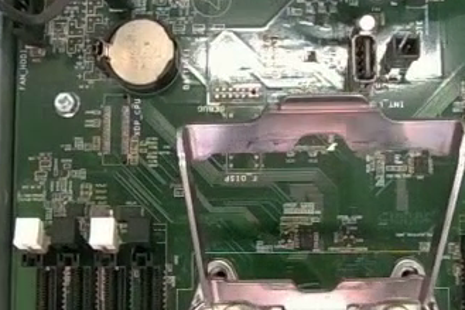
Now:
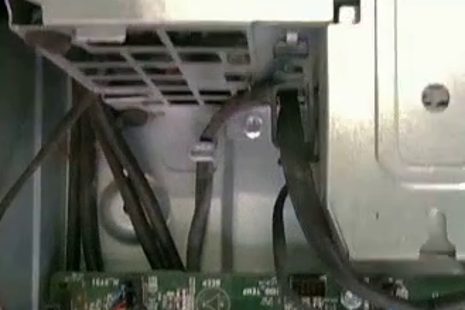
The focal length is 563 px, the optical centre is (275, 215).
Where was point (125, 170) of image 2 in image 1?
out of view
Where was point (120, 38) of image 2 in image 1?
out of view
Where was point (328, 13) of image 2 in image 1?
out of view
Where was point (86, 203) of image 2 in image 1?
out of view
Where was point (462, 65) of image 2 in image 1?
out of view
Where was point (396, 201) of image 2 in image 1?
out of view
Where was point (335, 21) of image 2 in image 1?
out of view
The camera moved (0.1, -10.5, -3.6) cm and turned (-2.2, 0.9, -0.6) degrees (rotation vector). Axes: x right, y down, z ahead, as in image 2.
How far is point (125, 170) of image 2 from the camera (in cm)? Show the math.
Match in image 1: out of view, so can't triangulate
Estimated depth ≈ 21.4 cm
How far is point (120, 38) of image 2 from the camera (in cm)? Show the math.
Match in image 1: out of view, so can't triangulate
Estimated depth ≈ 13.4 cm
